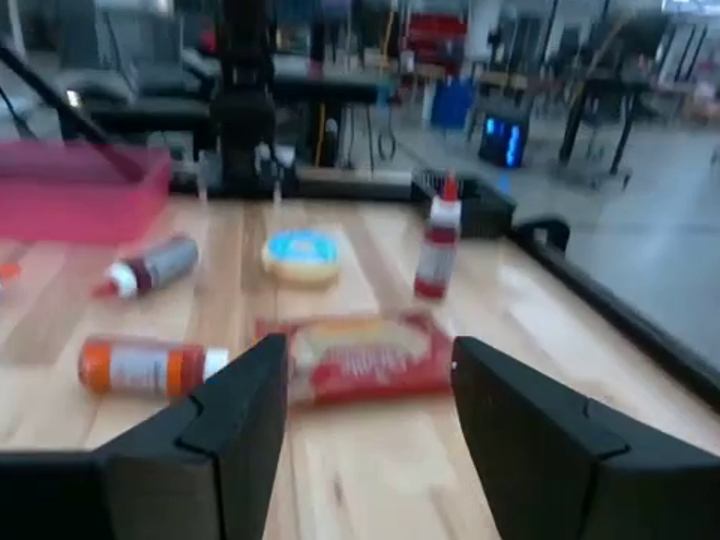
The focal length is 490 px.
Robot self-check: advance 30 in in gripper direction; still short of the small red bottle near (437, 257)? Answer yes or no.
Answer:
No
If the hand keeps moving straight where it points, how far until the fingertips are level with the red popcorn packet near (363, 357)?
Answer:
Roughly 22.2 cm
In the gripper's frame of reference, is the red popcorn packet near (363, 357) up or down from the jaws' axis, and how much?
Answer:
13.1 cm down
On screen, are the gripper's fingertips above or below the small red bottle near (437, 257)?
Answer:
Below
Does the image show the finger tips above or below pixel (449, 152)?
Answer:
Below
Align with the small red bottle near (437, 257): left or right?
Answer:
Right
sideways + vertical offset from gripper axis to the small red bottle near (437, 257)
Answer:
9.6 cm right; 9.7 cm down
